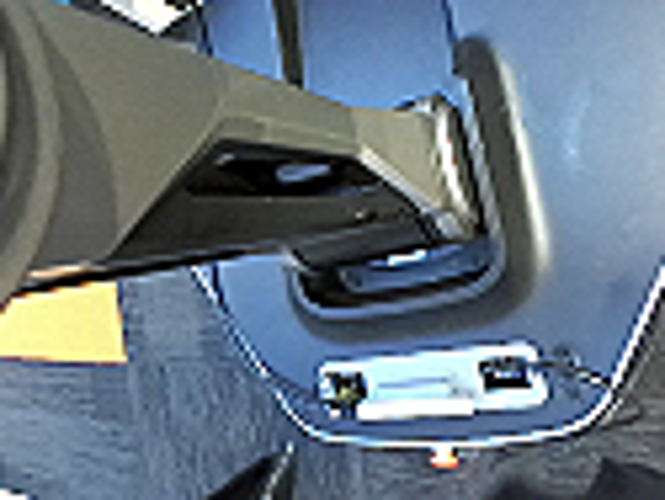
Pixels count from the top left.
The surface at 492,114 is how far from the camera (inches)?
Roughly 16.0 in.
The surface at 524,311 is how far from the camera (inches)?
Roughly 15.4 in.
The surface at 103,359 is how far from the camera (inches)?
Roughly 46.7 in.
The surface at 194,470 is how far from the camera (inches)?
Roughly 41.7 in.
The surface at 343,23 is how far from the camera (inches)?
Roughly 20.8 in.
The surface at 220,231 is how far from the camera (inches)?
Roughly 7.5 in.
